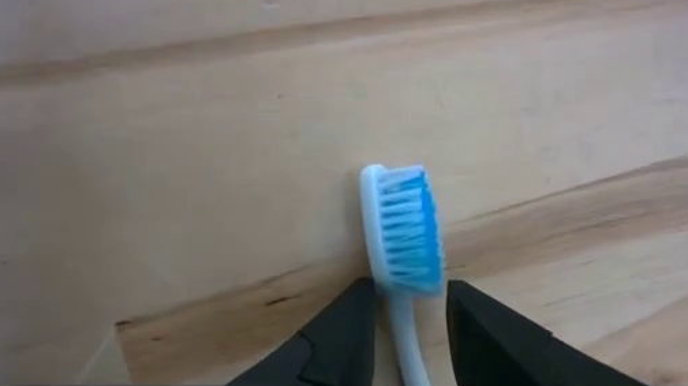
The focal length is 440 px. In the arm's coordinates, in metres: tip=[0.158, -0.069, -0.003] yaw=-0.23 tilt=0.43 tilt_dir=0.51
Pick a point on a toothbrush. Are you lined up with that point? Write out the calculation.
Toothbrush: pixel (399, 209)
Going straight down, the gripper lands at: (411, 296)
Error right in the image ~ -0.006 m
Error up in the image ~ 0.021 m
Image right, in the arm's axes = (cos(yaw), sin(yaw)) = (cos(-0.23), sin(-0.23)) = (0.974, -0.228)
Image up, in the arm's axes = (-sin(yaw), cos(yaw)) = (0.228, 0.974)
Move = error right * image right + error up * image up = -0.006 * (0.974, -0.228) + 0.021 * (0.228, 0.974) = (-0.001, 0.022) m
New position = tip + move = (0.158, -0.069) + (-0.001, 0.022) = (0.157, -0.047) m
Distance to move = sqrt((-0.001)**2 + 0.022**2) = 0.022 m
Lined up (within 0.02 m)? 0.022 >= 0.02, so no
